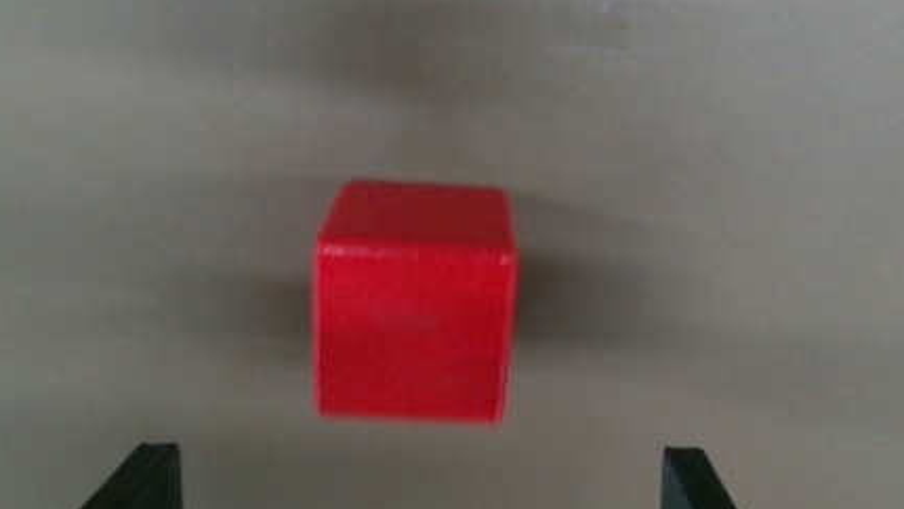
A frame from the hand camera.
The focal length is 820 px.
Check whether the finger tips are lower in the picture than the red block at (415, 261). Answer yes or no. Yes.
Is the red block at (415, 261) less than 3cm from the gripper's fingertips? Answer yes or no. No.
